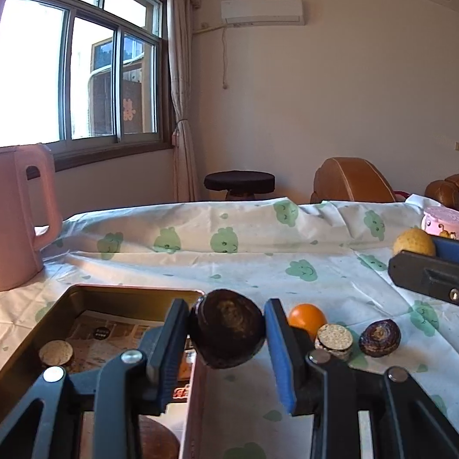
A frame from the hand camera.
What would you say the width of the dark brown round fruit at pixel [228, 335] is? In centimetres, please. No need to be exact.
~3 cm

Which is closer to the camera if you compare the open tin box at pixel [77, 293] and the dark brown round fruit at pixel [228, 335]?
The dark brown round fruit

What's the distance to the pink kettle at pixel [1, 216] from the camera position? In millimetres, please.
~282 mm

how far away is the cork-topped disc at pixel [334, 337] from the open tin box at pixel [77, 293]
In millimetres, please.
~256 mm

